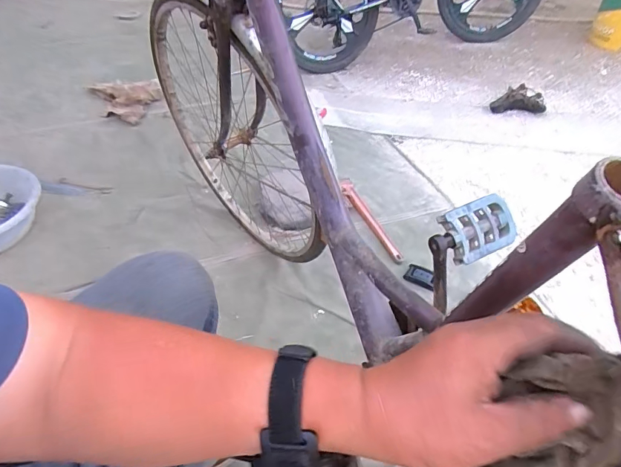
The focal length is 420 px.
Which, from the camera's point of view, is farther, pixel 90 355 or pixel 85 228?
pixel 85 228

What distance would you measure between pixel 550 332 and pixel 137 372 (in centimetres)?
24.2

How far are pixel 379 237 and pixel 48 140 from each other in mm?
1299

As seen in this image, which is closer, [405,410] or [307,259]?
[405,410]

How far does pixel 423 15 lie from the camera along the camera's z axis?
2018 millimetres

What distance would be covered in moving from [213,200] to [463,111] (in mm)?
996

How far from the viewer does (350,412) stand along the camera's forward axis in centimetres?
24.3

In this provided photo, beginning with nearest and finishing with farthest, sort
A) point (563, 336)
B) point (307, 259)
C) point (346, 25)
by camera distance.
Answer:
point (563, 336) → point (307, 259) → point (346, 25)

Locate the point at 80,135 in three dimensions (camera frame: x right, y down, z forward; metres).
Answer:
(-0.879, -0.373, 1.597)

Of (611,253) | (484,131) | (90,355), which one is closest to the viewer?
(611,253)

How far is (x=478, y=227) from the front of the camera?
0.52 metres

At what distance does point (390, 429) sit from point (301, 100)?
16.26 inches

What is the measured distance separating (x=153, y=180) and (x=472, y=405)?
1340mm

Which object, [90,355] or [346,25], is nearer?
[90,355]

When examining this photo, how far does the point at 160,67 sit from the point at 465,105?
1122 mm

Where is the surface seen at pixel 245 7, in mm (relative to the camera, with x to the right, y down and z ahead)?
(-94, -327, 606)

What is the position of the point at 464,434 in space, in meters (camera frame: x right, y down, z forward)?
(0.081, 0.106, 0.220)

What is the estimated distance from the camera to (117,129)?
5.244 ft

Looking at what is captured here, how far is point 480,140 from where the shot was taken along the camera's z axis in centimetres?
146.4

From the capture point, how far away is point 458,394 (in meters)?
0.23

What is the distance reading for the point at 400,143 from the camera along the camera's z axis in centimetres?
147.9

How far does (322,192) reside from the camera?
546mm

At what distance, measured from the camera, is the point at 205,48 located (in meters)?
0.92
